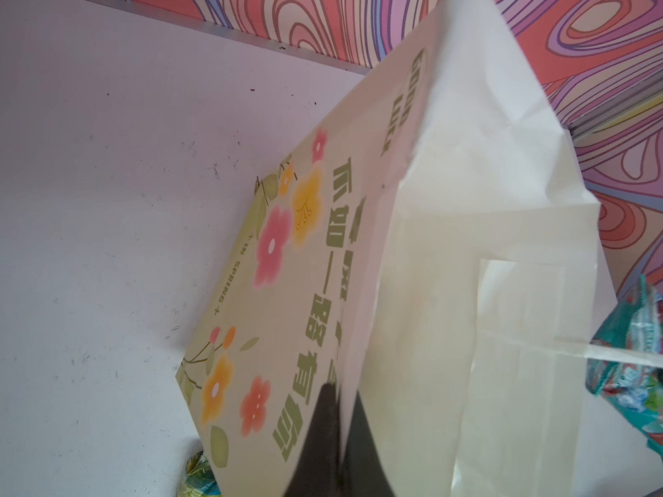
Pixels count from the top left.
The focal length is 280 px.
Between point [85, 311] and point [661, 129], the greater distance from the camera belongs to point [661, 129].
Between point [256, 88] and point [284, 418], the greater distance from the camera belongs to point [256, 88].
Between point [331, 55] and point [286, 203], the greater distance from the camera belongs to point [331, 55].
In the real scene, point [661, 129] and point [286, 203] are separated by 859 millimeters, point to point.
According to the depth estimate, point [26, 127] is 307 millimeters from the camera.
